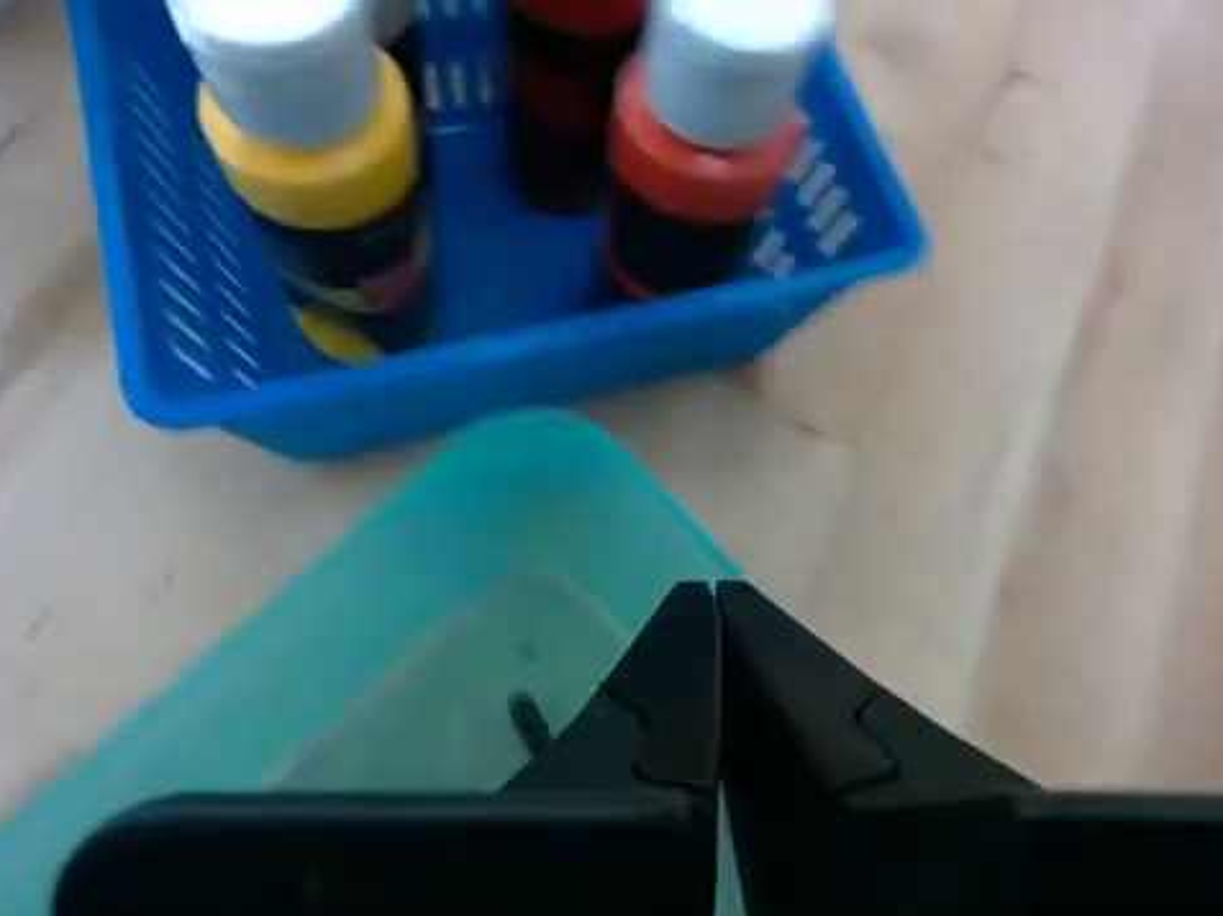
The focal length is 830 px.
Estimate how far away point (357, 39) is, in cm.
12.0
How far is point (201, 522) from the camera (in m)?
0.186
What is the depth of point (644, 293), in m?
0.179
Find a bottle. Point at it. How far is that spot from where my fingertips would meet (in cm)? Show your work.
Where the fingertips would meet: pixel (714, 616), depth ≈ 11.0 cm
Bottle: pixel (303, 93), depth ≈ 11.9 cm
Forward = object depth - fingertip depth = 11.9 - 11.0 = 0.9 cm
Right of the fingertips ≈ -5.8 cm
Down from the fingertips ≈ -7.3 cm
Straight-line distance = √(forward² + right² + down²) = √(0.9² + (-5.8)² + (-7.3)²) = 9.4 cm
